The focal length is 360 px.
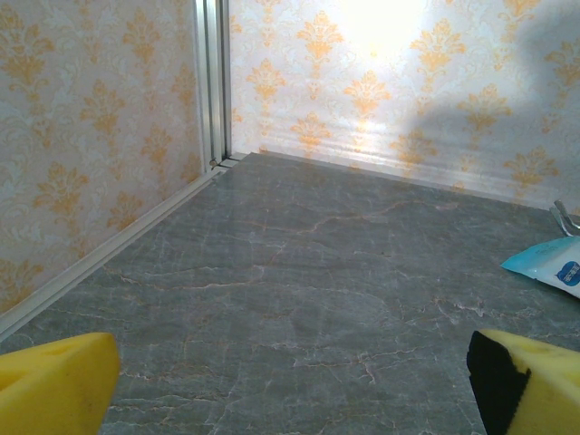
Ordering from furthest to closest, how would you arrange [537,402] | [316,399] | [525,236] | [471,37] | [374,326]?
[471,37] > [525,236] > [374,326] > [316,399] > [537,402]

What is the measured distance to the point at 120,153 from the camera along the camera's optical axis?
39.3 centimetres

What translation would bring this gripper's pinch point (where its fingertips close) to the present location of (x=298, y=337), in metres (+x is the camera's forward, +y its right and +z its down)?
(0.149, 0.008, 0.047)

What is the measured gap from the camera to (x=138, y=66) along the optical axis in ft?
1.27

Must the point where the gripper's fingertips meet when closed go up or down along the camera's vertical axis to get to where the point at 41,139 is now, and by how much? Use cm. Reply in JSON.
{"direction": "up", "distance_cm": 10.3}

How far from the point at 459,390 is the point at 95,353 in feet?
0.69

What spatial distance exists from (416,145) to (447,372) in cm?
32.2

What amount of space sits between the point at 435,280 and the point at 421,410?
12.4 cm

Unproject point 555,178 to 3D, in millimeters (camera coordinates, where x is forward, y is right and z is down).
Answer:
(431, 329, -49)

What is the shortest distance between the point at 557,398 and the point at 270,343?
0.631 ft

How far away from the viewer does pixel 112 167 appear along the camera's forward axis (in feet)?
1.27

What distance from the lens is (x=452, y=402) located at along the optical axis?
0.21m

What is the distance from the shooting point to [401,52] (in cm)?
42.7

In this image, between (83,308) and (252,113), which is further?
(252,113)

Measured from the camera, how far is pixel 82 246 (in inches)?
14.59

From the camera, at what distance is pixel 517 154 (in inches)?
17.06

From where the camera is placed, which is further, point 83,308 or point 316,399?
point 83,308

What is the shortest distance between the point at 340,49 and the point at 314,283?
0.31m

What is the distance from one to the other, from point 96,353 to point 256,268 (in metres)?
0.22

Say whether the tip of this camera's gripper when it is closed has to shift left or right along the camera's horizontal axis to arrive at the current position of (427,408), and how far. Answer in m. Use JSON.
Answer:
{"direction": "right", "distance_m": 0.080}

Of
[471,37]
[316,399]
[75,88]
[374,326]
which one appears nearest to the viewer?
[316,399]

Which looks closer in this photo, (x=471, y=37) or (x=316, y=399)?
(x=316, y=399)

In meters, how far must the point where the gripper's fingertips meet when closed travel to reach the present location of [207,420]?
0.13

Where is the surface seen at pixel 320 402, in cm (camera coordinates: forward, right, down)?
(20.4, 2.0, 10.6)

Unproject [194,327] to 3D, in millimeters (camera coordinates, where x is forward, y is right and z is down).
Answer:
(245, -63, 75)

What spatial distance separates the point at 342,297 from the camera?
0.912 ft

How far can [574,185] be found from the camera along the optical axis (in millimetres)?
427
